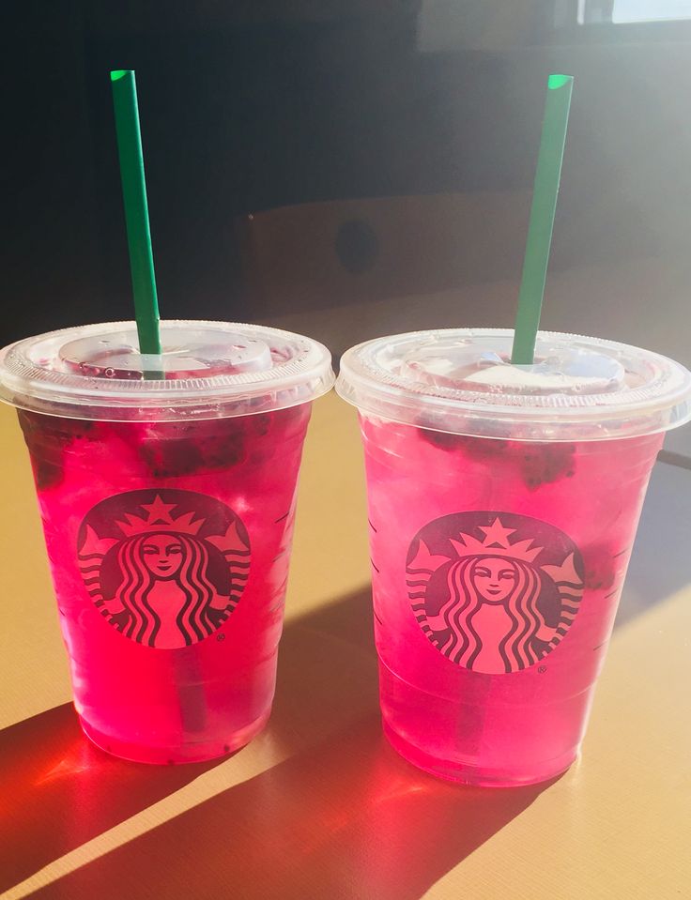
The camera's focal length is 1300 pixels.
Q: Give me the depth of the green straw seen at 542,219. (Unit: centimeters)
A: 37.4 cm, roughly.
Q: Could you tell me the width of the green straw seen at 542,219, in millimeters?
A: Best guess: 7 mm.
